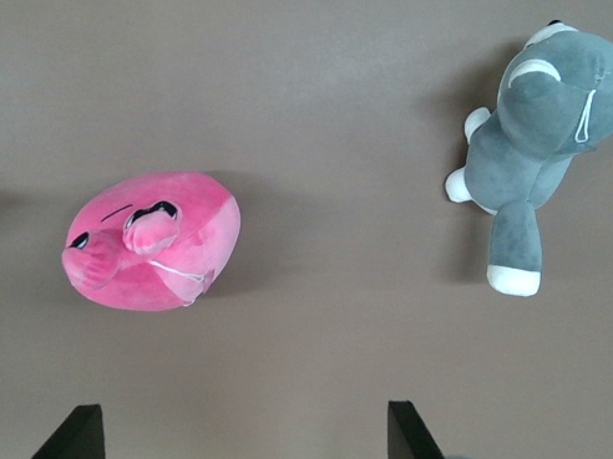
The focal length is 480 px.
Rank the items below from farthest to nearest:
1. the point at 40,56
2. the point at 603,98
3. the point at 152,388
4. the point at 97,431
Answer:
the point at 152,388 → the point at 40,56 → the point at 603,98 → the point at 97,431

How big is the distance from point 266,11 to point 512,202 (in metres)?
0.334

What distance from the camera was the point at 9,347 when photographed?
1.977ft

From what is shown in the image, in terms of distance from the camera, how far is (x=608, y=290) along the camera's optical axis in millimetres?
631

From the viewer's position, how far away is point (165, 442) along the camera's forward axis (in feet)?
2.120

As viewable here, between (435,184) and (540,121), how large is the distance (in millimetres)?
160

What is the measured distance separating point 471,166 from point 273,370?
0.351 meters

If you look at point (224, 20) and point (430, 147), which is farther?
point (430, 147)

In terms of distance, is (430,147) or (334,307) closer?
(430,147)

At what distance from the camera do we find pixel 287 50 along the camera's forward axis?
54.2cm

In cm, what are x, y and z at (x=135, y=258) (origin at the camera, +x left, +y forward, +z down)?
(15.5, 42.6, 2.6)

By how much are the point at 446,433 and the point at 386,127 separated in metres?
0.423

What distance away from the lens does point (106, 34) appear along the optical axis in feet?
1.726

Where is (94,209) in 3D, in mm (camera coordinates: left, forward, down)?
(208, 459, -20)

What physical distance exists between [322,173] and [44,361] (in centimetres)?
43.7

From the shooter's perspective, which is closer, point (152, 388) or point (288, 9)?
point (288, 9)

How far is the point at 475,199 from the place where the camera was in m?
0.547

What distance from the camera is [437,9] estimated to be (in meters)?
0.542

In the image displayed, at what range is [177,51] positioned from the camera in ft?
1.756

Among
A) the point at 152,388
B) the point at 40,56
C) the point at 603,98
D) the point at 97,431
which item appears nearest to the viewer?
the point at 97,431

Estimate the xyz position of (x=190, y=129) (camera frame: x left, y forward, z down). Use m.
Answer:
(0.136, 0.555, -0.116)

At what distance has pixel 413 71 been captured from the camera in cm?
55.5

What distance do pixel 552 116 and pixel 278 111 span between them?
27.9cm
